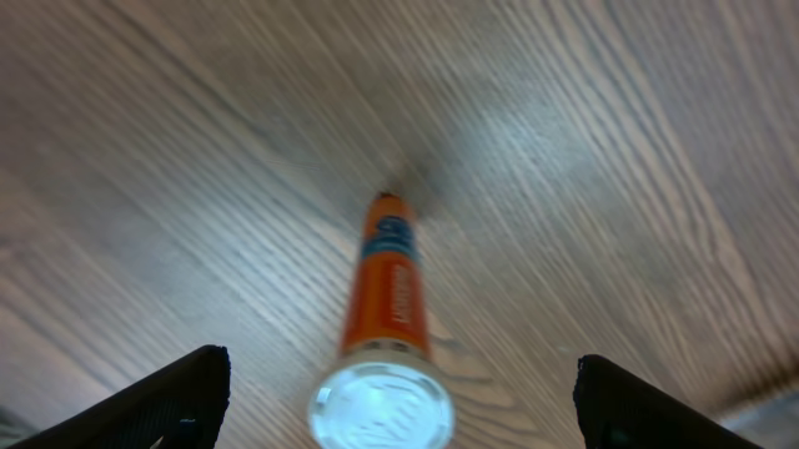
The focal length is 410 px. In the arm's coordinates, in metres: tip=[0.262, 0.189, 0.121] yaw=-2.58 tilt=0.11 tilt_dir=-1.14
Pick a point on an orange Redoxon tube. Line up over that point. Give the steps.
Orange Redoxon tube: pixel (387, 326)
Going straight down, the gripper lands at: (397, 369)
Offset right in the picture: about -0.001 m
Offset up in the picture: about 0.003 m
Picture right, in the arm's axes = (cos(yaw), sin(yaw)) = (cos(-2.58), sin(-2.58)) = (-0.846, -0.533)
Picture up, in the arm's axes = (-sin(yaw), cos(yaw)) = (0.533, -0.846)
Move = offset right * picture right + offset up * picture up = -0.001 * (-0.846, -0.533) + 0.003 * (0.533, -0.846) = (0.002, -0.002) m
Goal = tip + move = (0.262, 0.189) + (0.002, -0.002) = (0.264, 0.187) m
Distance to move = sqrt(0.002^2 + (-0.002)^2) = 0.003 m
Lined up already (within 0.02 m)? 0.003 < 0.02, so yes
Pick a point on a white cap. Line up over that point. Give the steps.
White cap: pixel (381, 403)
Going straight down, the gripper lands at: (397, 369)
Offset right in the picture: about -0.003 m
Offset up in the picture: about -0.006 m
Picture right, in the arm's axes = (cos(yaw), sin(yaw)) = (cos(-2.58), sin(-2.58)) = (-0.846, -0.533)
Picture up, in the arm's axes = (-sin(yaw), cos(yaw)) = (0.533, -0.846)
Move = offset right * picture right + offset up * picture up = -0.003 * (-0.846, -0.533) + (-0.006) * (0.533, -0.846) = (-0.001, 0.007) m
Goal = tip + move = (0.262, 0.189) + (-0.001, 0.007) = (0.261, 0.196) m
Distance to move = sqrt((-0.001)^2 + 0.007^2) = 0.007 m
Lined up already (within 0.02 m)? 0.007 < 0.02, so yes
